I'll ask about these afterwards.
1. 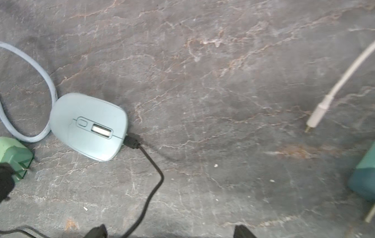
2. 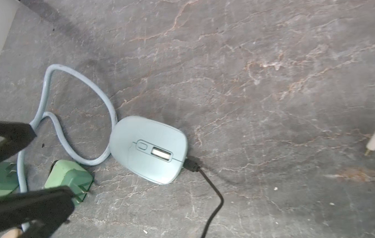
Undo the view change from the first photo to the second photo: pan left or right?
right
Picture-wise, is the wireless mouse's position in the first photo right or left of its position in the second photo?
left
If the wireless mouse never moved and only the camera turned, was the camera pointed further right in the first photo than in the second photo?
yes
